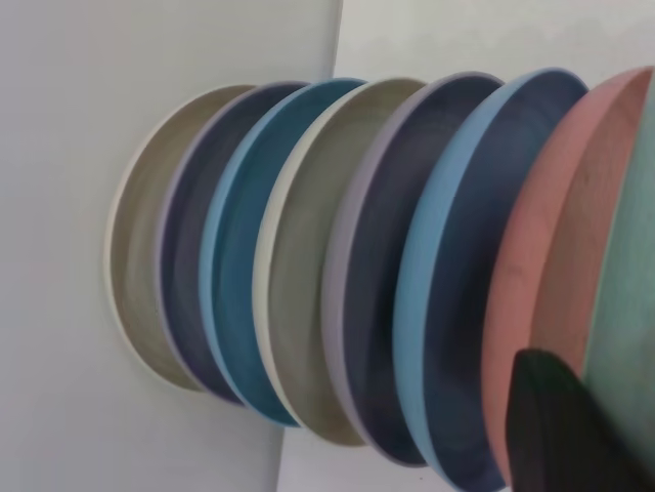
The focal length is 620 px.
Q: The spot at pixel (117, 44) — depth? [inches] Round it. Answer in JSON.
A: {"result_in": 16}
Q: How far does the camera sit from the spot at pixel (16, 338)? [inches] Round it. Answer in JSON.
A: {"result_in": 15}
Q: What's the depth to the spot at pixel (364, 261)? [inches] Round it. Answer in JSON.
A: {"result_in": 10}
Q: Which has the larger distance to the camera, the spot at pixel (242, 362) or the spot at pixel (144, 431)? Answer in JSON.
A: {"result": "spot at pixel (144, 431)"}
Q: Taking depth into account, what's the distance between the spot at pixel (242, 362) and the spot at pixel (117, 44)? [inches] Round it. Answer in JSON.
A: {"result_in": 9}
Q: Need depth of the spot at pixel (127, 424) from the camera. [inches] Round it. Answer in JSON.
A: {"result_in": 17}
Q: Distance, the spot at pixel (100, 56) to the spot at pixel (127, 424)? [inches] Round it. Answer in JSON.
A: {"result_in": 10}
